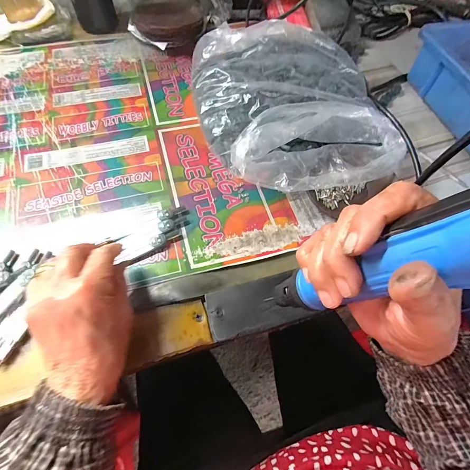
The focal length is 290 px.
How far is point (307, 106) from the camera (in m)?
0.362
